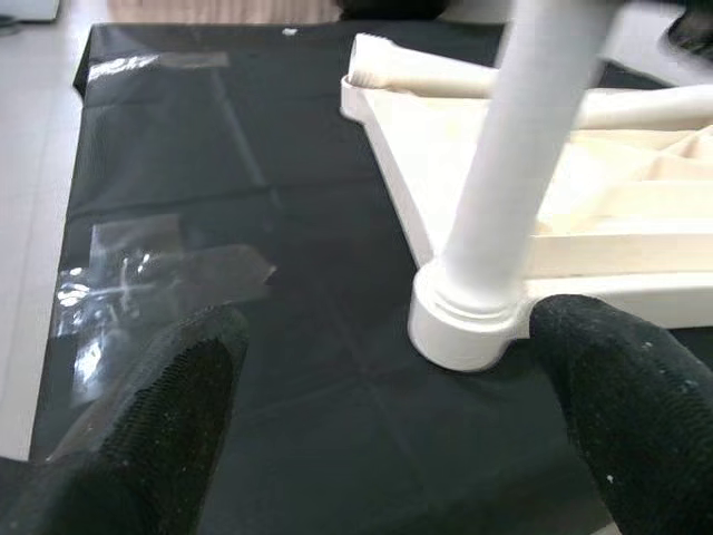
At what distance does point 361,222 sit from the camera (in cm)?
33.8

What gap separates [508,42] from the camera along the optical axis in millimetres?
162

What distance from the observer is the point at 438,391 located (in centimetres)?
22.9

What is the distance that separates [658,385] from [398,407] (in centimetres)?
16.4

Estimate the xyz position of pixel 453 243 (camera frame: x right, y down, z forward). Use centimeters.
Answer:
(4.3, -0.9, 21.0)

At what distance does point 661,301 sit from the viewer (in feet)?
0.847

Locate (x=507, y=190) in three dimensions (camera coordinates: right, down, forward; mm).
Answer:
(58, -29, 180)

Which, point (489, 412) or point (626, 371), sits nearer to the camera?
point (626, 371)

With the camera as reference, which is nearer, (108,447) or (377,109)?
(108,447)

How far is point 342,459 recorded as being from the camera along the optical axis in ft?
0.647

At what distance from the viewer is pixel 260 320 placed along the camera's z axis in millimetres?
254

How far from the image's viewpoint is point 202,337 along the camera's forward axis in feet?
0.263

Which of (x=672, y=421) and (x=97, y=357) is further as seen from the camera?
(x=97, y=357)

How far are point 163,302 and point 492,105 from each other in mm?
202

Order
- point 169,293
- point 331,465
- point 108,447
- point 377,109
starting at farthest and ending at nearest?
point 377,109
point 169,293
point 331,465
point 108,447

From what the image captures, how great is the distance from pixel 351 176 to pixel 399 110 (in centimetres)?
8.8

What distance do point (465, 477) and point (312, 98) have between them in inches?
16.83

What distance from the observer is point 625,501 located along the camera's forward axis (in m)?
0.071

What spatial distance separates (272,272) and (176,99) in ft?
0.950

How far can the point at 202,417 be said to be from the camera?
2.94 inches

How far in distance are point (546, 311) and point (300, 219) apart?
0.257 m

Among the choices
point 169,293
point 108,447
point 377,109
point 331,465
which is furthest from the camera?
point 377,109

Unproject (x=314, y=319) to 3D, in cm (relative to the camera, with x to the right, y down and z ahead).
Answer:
(-2.6, 3.2, 25.9)
